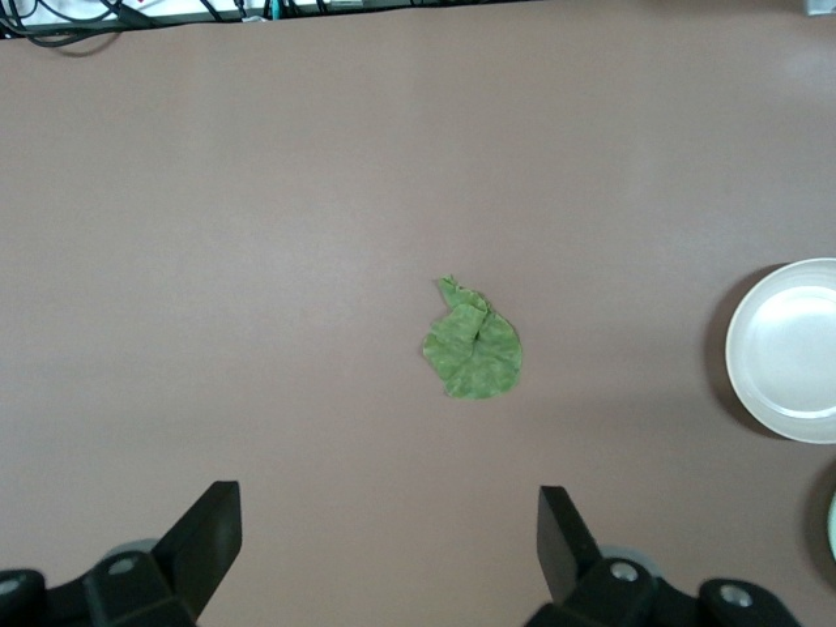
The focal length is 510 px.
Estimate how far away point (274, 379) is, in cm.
60.8
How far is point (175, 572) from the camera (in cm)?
11.4
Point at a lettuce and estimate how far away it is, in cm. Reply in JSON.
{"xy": [473, 352], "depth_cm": 58.4}
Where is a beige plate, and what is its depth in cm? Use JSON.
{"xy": [790, 352], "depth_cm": 54.9}
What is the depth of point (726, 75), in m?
0.557
